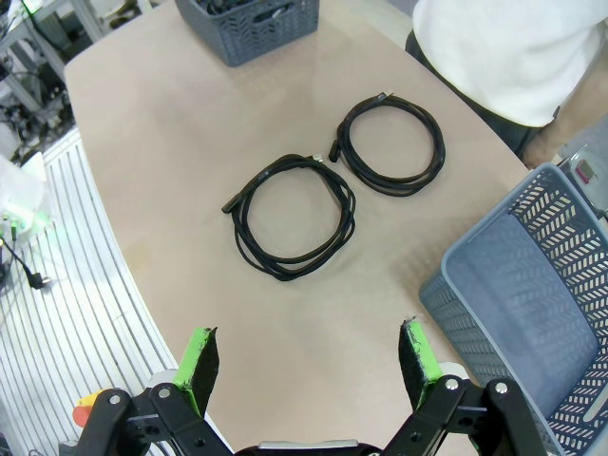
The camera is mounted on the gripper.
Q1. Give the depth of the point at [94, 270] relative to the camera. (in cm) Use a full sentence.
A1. The point at [94, 270] has a depth from the camera of 59.9 centimeters.

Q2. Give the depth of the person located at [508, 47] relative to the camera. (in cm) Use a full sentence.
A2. The person located at [508, 47] has a depth from the camera of 39.7 centimeters.

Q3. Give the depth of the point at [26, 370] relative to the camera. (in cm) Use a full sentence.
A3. The point at [26, 370] has a depth from the camera of 52.7 centimeters.

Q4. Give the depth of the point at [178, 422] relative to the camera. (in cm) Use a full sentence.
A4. The point at [178, 422] has a depth from the camera of 8.0 centimeters.

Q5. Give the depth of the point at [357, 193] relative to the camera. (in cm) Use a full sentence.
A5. The point at [357, 193] has a depth from the camera of 47.0 centimeters.

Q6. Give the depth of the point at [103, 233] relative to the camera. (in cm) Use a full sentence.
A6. The point at [103, 233] has a depth from the camera of 62.3 centimeters.

